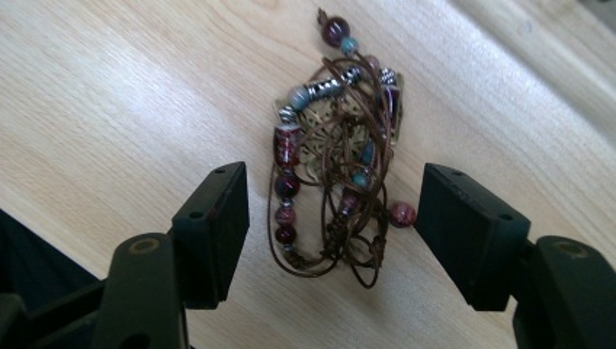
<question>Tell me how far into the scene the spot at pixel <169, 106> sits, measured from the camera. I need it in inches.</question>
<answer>4.8 in</answer>
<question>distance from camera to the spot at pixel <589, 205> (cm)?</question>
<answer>11.9 cm</answer>
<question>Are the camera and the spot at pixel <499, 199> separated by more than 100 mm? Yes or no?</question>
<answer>no</answer>
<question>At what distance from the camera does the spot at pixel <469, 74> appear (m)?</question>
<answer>0.113 m</answer>
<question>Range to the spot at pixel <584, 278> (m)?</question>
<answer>0.056 m</answer>
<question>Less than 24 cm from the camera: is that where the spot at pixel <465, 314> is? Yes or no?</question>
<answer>yes</answer>
